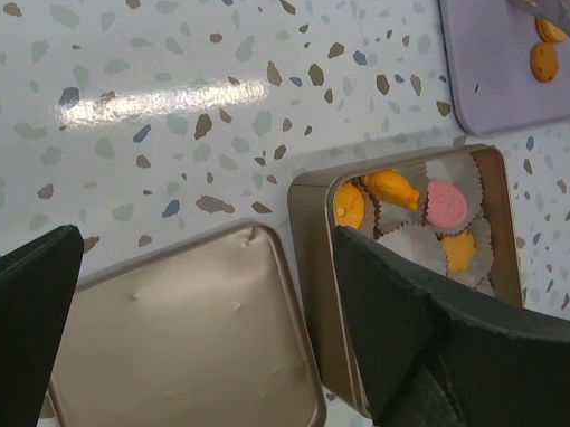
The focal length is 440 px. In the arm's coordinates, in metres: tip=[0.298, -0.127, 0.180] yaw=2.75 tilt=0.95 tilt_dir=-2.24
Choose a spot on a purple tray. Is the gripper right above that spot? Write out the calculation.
Purple tray: pixel (499, 97)
Going straight down, the gripper lands at: (128, 209)
Gap right in the image ≈ 0.376 m
Gap up in the image ≈ 0.110 m
Image right, in the arm's axes = (cos(yaw), sin(yaw)) = (cos(2.75), sin(2.75)) = (-0.924, 0.382)
Image up, in the arm's axes = (-sin(yaw), cos(yaw)) = (-0.382, -0.924)
Move = gap right × image right + gap up × image up = 0.376 × (-0.924, 0.382) + 0.110 × (-0.382, -0.924) = (-0.389, 0.042) m
New position = tip + move = (0.298, -0.127) + (-0.389, 0.042) = (-0.091, -0.085) m
Distance to move = √((-0.389)² + 0.042²) = 0.391 m
Lined up (within 0.02 m)? 0.391 ≥ 0.02, so no
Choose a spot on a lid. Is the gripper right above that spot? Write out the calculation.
Lid: pixel (191, 338)
Going straight down, the gripper lands at: (128, 209)
Gap right in the image ≈ 0.047 m
Gap up in the image ≈ -0.095 m
Image right, in the arm's axes = (cos(yaw), sin(yaw)) = (cos(2.75), sin(2.75)) = (-0.924, 0.382)
Image up, in the arm's axes = (-sin(yaw), cos(yaw)) = (-0.382, -0.924)
Move = gap right × image right + gap up × image up = 0.047 × (-0.924, 0.382) + (-0.095) × (-0.382, -0.924) = (-0.007, 0.106) m
New position = tip + move = (0.298, -0.127) + (-0.007, 0.106) = (0.291, -0.021) m
Distance to move = √((-0.007)² + 0.106²) = 0.106 m
Lined up (within 0.02 m)? 0.106 ≥ 0.02, so no
